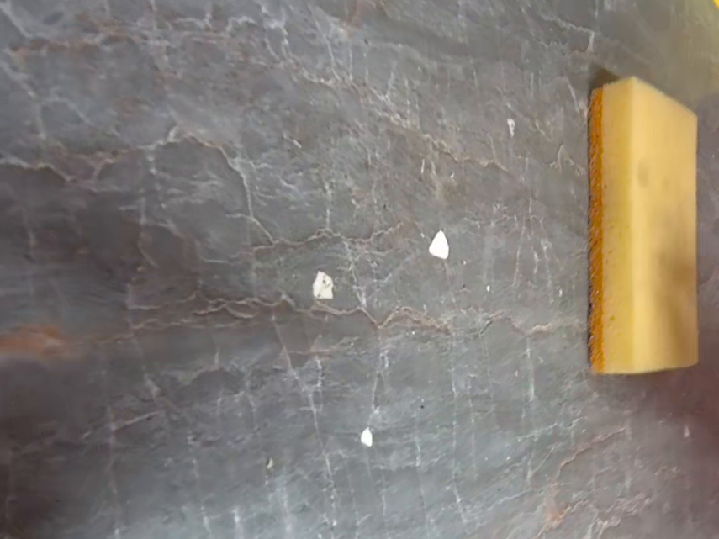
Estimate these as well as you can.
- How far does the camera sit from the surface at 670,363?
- 24.7 cm.
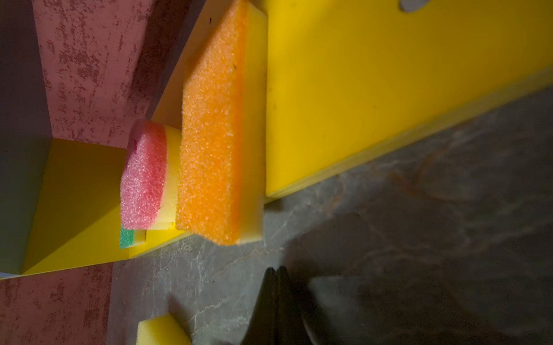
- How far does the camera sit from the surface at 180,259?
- 20.0 cm.
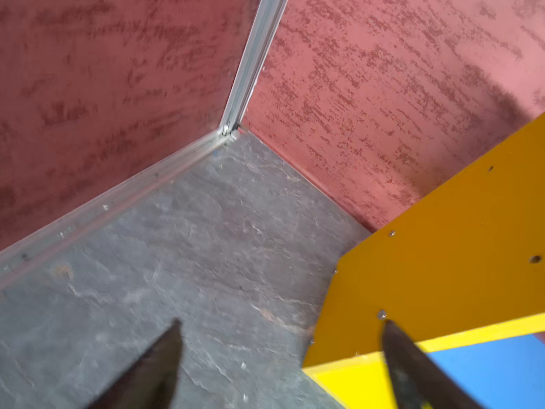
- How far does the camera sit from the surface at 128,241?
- 30.3 cm.
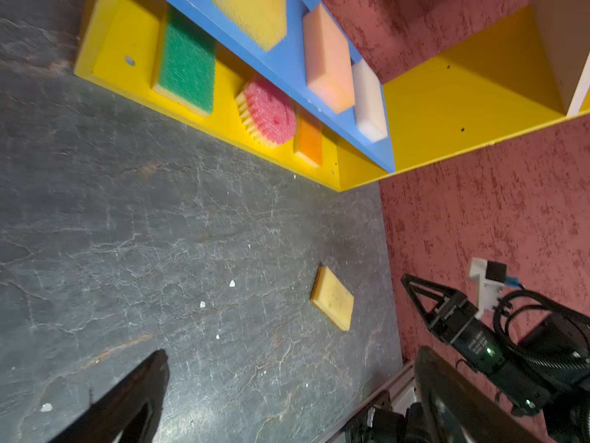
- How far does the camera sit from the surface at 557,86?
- 37.7 cm.
